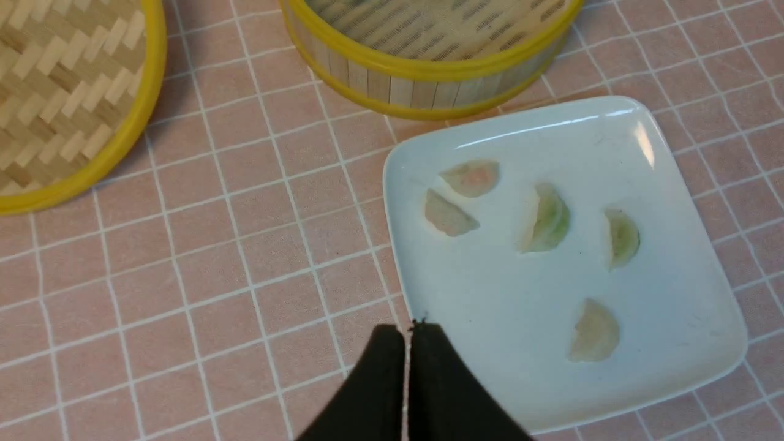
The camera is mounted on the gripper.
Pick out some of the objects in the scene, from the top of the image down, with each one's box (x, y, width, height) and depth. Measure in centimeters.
round bamboo steamer basket: [0, 0, 166, 214]; 43.0 cm
round bamboo steamer basket: [279, 0, 303, 119]; 45.0 cm
white square plate: [383, 97, 364, 337]; 41.2 cm
dumpling: [439, 160, 60, 38]; 44.3 cm
dumpling: [520, 183, 50, 69]; 42.3 cm
dumpling: [424, 189, 56, 48]; 43.0 cm
dumpling: [605, 209, 35, 61]; 43.8 cm
dumpling: [568, 298, 52, 64]; 40.8 cm

